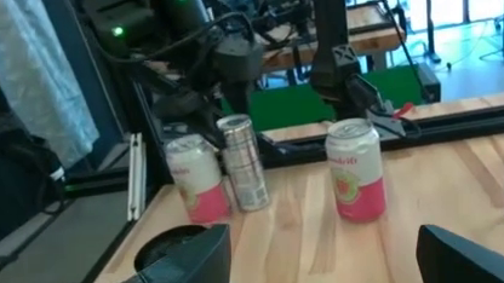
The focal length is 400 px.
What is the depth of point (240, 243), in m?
0.523
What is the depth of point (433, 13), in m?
4.215
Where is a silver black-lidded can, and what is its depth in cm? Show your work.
Pixel: (235, 126)
Endpoints: (232, 115), (253, 209)
Size in the image = sqrt((253 - 232)**2 + (209 - 115)**2) = 96 px
Real size ~ 14.1 cm
Distance = focal length * real size / size in the image = 400 * 14.1 / 96 = 58.8 cm
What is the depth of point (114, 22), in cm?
42.6
